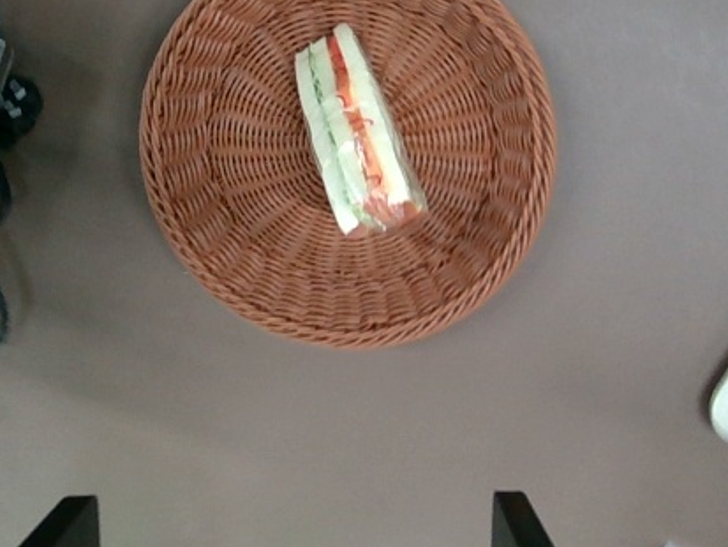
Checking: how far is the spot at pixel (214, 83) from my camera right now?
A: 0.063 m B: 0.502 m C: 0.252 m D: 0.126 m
B: 0.502 m
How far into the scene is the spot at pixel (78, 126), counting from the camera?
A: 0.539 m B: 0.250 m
A: 0.539 m
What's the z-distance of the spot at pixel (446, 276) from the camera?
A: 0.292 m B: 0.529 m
B: 0.529 m
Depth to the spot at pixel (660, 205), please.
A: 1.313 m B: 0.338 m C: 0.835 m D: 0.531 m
D: 0.531 m
